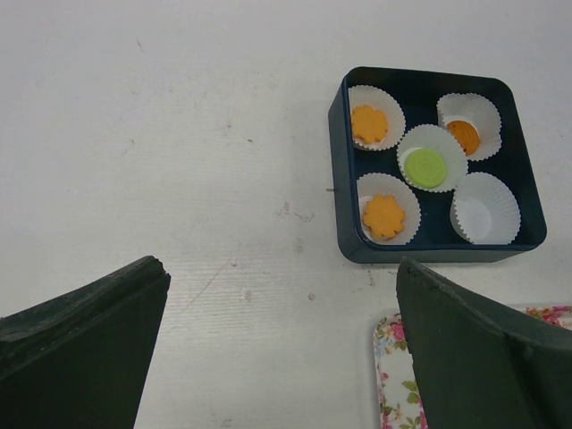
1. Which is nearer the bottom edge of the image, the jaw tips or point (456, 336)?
point (456, 336)
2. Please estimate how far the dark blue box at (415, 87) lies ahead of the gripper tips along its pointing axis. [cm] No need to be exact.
29
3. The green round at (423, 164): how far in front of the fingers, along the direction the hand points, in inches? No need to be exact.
9
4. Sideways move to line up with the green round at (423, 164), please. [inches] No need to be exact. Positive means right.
6
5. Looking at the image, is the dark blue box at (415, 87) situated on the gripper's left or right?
right
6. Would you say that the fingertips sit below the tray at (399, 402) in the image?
no
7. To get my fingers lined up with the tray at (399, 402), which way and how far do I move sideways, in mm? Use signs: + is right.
101
